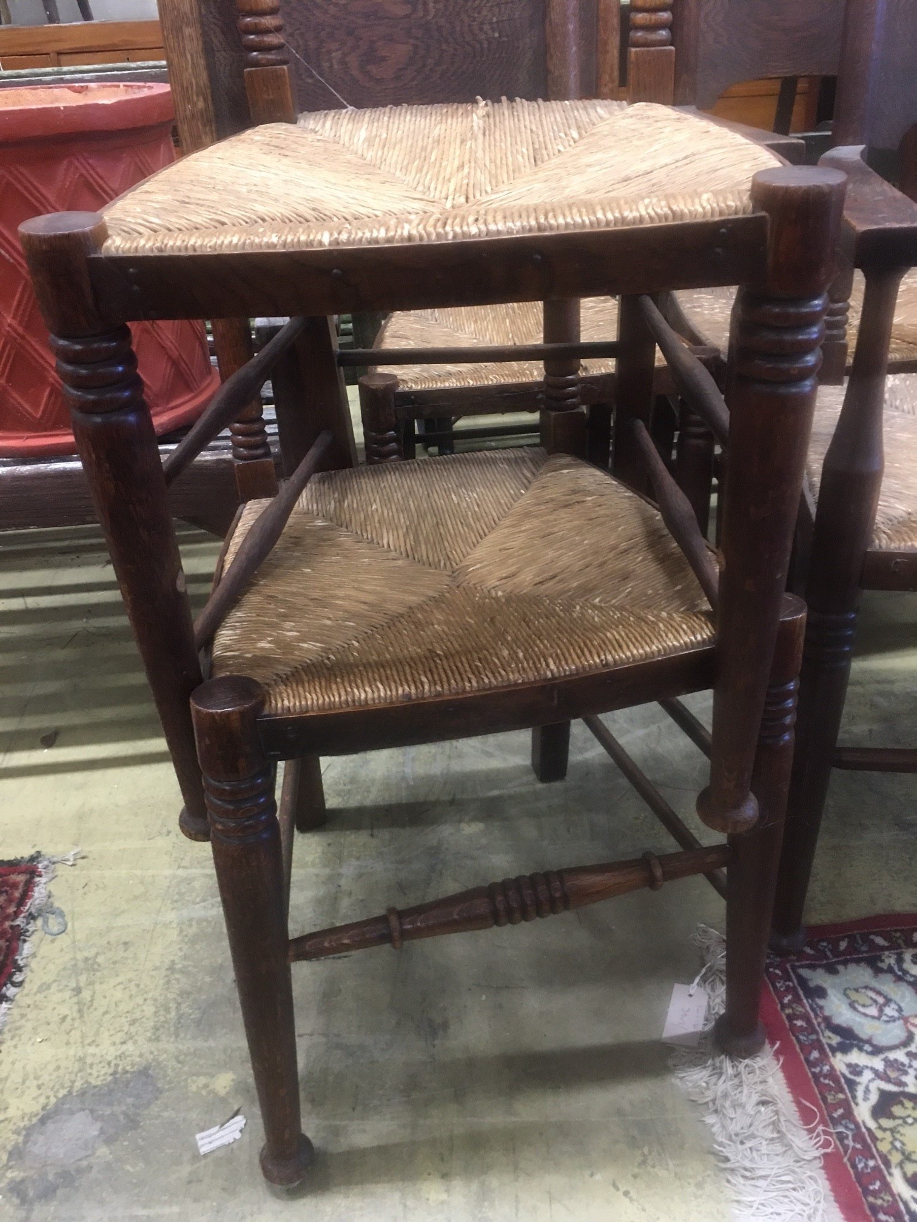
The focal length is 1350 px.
gripper aperture needed for the turned chair leg @ (253, 907)?
4.6 cm
Next: overall length of the turned chair leg @ (253, 907).
39.3 cm
Distance from the woven rush seat @ (440, 177) to the turned chair leg @ (253, 907)?
58.0 cm
What size is the woven rush seat @ (440, 177) along its longest edge?
48.2 cm
What's the camera depth reading for the woven rush seat @ (440, 177)?
103.0 cm
